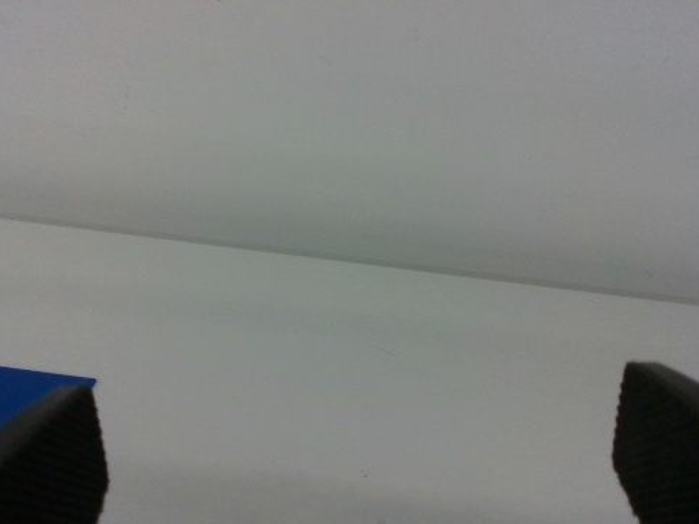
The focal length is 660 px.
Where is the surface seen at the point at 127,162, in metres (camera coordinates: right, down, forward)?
(-0.220, -0.099, 0.645)

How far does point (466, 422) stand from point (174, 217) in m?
0.377

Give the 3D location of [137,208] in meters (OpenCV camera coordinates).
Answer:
(-0.217, -0.054, 0.667)

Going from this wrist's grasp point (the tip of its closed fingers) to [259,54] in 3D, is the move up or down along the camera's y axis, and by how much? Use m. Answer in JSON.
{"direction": "up", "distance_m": 0.222}

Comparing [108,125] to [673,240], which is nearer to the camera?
[108,125]

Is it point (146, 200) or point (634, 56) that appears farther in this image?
point (146, 200)

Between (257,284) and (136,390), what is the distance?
0.168 metres

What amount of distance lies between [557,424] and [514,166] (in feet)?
0.928

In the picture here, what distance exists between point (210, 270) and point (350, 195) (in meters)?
0.168

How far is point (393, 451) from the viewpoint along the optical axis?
1.336 feet

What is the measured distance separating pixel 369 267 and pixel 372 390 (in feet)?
0.626

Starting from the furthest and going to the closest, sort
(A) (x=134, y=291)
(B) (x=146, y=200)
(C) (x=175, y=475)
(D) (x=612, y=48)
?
(B) (x=146, y=200) → (D) (x=612, y=48) → (A) (x=134, y=291) → (C) (x=175, y=475)

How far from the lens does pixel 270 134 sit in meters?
0.635

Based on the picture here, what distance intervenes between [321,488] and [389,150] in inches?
14.33

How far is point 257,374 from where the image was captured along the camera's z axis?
456 millimetres

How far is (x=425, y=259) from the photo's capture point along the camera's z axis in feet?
2.283

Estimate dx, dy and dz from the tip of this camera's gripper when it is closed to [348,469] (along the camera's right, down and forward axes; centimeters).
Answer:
(-0.4, 9.0, 27.0)

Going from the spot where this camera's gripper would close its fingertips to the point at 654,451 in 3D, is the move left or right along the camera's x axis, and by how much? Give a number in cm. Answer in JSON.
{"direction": "right", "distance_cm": 4.7}

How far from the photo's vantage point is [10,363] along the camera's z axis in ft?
1.405

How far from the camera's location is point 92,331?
18.60 inches

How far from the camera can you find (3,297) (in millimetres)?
492

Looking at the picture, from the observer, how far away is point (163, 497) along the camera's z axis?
0.349m

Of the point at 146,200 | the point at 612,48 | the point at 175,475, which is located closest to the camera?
the point at 175,475

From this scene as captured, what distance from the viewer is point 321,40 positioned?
59.6 cm

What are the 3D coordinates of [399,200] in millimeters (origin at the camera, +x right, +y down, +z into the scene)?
(51, -62, 666)

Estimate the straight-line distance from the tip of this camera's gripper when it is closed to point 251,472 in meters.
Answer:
0.277

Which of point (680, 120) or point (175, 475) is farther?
point (680, 120)
